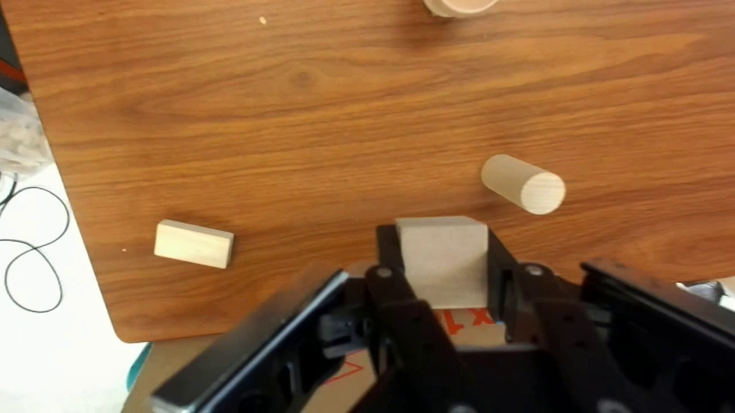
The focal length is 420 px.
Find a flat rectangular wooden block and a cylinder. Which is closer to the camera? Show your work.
Flat rectangular wooden block: at (193, 244), depth ≈ 36.5 cm
Cylinder: at (522, 183), depth ≈ 30.1 cm
Comparison: 30.1 < 36.5
Closer to the camera: cylinder
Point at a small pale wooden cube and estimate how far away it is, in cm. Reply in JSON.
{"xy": [445, 263], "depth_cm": 15.7}
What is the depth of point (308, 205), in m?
0.377
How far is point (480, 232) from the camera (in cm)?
15.7
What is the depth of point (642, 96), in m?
0.350
